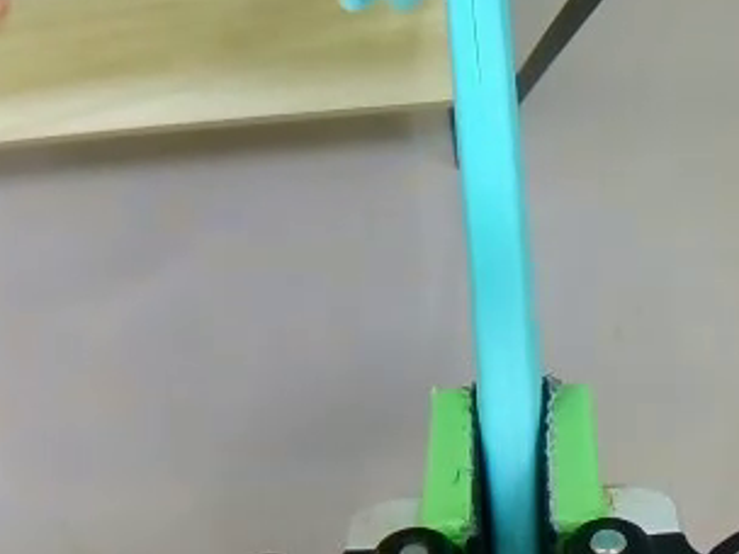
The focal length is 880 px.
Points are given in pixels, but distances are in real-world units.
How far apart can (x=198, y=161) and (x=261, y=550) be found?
24.6 centimetres

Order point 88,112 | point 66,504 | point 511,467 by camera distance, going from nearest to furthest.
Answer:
point 511,467, point 88,112, point 66,504

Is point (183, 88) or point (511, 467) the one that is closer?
point (511, 467)

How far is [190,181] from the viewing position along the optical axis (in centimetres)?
54.3

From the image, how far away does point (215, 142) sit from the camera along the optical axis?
545mm

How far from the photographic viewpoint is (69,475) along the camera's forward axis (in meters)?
0.533

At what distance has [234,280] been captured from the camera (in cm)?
54.1

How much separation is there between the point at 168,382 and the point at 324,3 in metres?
0.263

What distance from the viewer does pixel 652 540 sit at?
10.6 centimetres

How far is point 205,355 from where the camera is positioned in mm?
539

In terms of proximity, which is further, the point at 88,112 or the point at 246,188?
the point at 246,188

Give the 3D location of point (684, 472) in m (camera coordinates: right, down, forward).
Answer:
(0.203, 0.132, 0.546)

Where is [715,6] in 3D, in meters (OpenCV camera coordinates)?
(0.240, -0.186, 0.561)

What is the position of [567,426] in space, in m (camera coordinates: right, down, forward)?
(0.029, 0.023, 0.130)

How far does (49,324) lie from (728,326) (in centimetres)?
43.8

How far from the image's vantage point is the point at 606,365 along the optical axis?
1.797 ft

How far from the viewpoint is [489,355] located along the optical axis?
0.132 meters

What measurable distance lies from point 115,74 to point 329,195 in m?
0.191

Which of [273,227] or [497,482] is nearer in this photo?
[497,482]

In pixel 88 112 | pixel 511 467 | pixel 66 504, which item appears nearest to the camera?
pixel 511 467

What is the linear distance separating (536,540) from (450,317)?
0.414 metres

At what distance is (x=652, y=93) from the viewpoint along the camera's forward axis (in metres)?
0.556

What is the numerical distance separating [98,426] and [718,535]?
408 mm
